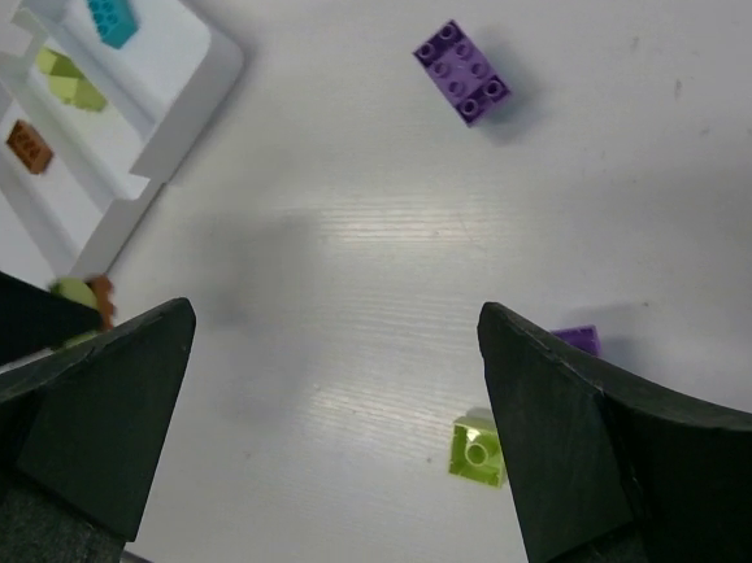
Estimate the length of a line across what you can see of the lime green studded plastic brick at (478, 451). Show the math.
Physical span ≈ 3.5 cm
Edges: (476, 480), (482, 418)
Apparent span = √((482 - 476)² + (480 - 418)²) = 62 px
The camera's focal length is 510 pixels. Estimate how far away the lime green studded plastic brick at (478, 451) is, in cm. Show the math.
Distance from the camera = focal length × physical span / apparent span = 510 × 3.5 / 62 = 28.8 cm
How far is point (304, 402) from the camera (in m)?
0.373
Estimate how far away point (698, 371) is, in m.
0.268
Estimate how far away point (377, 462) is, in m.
0.345
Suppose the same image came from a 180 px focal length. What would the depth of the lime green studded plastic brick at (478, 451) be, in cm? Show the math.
Distance from the camera = focal length × physical span / apparent span = 180 × 3.5 / 62 = 10.2 cm
